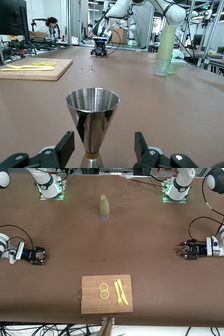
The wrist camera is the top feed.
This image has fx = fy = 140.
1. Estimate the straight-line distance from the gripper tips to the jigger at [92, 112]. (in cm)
7.6 centimeters
